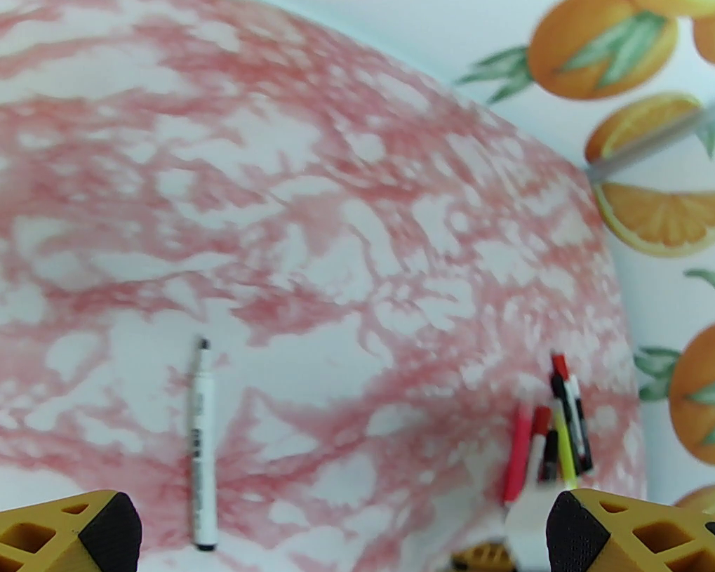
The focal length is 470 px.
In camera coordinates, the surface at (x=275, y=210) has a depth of 375 millimetres.
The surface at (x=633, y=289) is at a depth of 816 millimetres.
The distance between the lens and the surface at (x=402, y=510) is 359 millimetres.
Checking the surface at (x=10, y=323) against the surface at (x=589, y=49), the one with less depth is the surface at (x=10, y=323).
